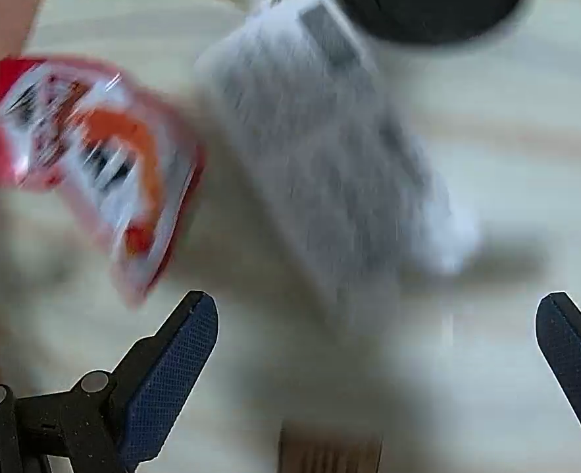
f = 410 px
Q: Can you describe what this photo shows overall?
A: It is a blurry view down onto a pale surface from a camera near a gripper, whose dark fingers show at the lower left and right edges. A whitish-grey item that seems to be covered in small print lies near the top middle, with a shiny red, white and orange packet to its left. Part of a black object shows at the top edge, and part of a brown one at the bottom.
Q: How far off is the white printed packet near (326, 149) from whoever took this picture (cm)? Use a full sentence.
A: The image puts the white printed packet near (326, 149) at a depth of 17.6 cm.
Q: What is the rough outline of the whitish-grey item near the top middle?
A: Roughly an elongated rectangle
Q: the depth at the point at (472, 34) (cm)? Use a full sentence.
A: Looking through the camera, the point at (472, 34) is about 15.5 cm away.
